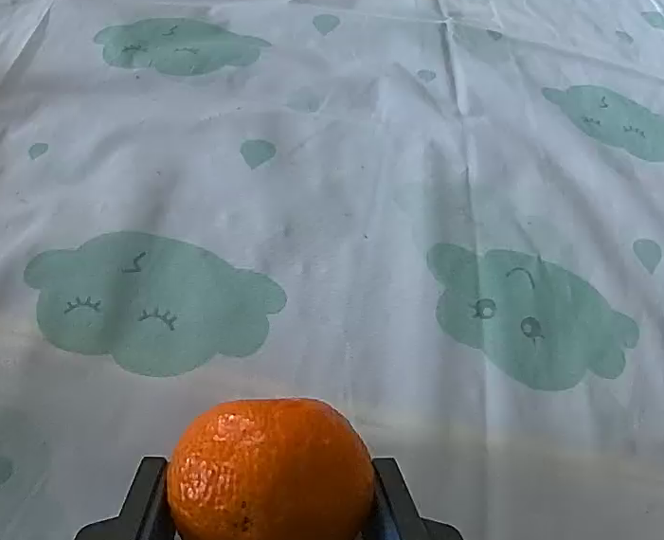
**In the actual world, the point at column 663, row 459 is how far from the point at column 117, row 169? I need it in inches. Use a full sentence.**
The point at column 117, row 169 lies at a distance from the point at column 663, row 459 of about 7.4 inches.

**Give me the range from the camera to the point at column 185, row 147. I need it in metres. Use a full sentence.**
In this image, the depth of the point at column 185, row 147 is roughly 0.186 metres.

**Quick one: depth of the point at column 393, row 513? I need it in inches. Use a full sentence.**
The camera sees the point at column 393, row 513 at a depth of 3.7 inches.

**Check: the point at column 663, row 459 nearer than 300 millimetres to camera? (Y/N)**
Y.

